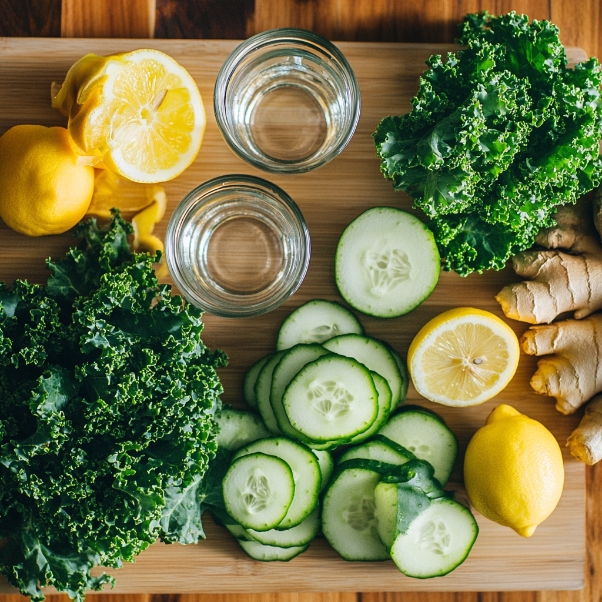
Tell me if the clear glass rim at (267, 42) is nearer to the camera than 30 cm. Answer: Nope.
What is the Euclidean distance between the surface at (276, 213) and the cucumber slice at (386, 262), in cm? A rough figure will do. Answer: 7
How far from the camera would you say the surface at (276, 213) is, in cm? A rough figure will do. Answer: 51
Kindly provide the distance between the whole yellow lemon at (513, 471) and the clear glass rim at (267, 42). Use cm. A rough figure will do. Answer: 29
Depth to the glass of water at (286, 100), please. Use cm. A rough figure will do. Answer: 51
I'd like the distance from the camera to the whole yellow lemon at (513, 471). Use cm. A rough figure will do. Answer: 48
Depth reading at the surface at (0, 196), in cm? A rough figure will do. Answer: 48
